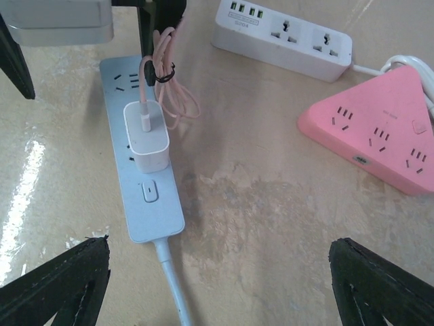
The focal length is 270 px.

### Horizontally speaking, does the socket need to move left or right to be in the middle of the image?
left

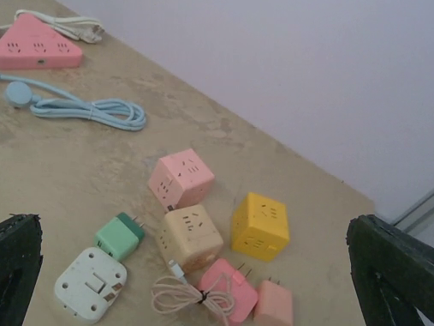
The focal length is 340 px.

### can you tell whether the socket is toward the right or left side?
left

